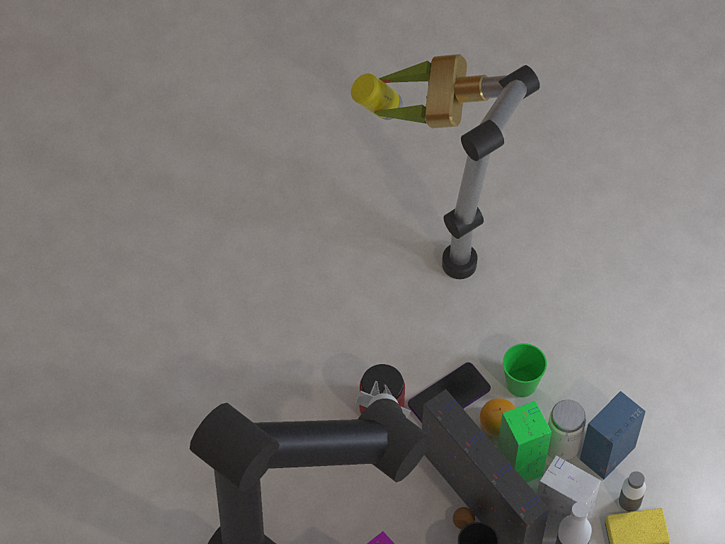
- Distance of the phone at (x=457, y=384) relative to the box at (x=566, y=489)?
- The distance is about 38 centimetres.
- How far are the bottle at (x=575, y=526) and the surface at (x=609, y=414) from each other?
- Roughly 25 centimetres in a straight line.
- what is distance of the box at (x=566, y=489) to the camera
- Roughly 389 centimetres from the viewpoint.
- Need depth of the surface at (x=541, y=457) from the camera.
- Its depth is about 398 centimetres.
- Distance between the surface at (x=595, y=443) and the surface at (x=541, y=457) please
- 11 centimetres
- Depth estimate for the bottle at (x=575, y=526), please.
- Roughly 382 centimetres.
- Along the viewing direction, how far away is the phone at (x=457, y=384)?
- It's roughly 416 centimetres from the lens.
- What depth does the camera see the surface at (x=372, y=35) at?
- About 458 centimetres.
